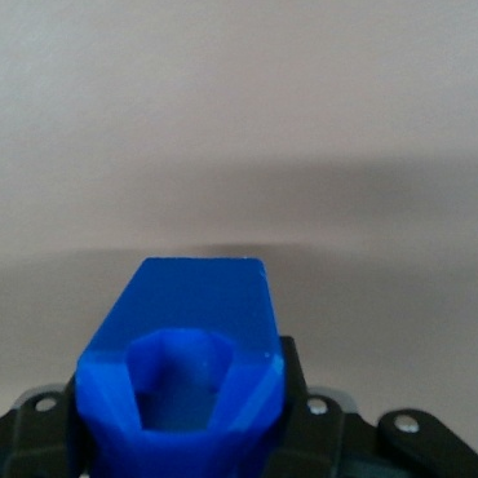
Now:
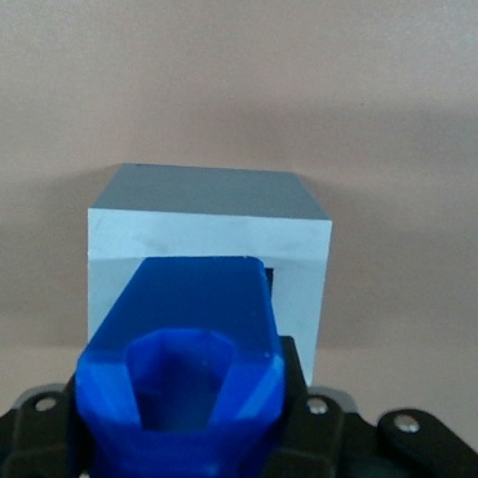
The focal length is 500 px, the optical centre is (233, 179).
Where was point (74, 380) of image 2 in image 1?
on the gripper
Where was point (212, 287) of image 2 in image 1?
moved
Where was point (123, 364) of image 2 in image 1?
on the gripper
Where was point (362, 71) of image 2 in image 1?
out of view
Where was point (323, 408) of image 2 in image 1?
on the gripper
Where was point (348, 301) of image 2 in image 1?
out of view
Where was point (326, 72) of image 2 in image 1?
out of view
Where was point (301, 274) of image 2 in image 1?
out of view
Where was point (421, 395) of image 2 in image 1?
out of view
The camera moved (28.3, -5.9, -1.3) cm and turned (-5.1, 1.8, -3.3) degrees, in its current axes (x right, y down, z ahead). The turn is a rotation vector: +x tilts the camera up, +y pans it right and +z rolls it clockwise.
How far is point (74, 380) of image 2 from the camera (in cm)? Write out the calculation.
Same point in image 1: it moves with the camera, so can't triangulate
Depth ≈ 11.6 cm
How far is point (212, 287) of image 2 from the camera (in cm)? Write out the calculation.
Same point in image 1: it moved, so can't triangulate
Depth ≈ 15.8 cm
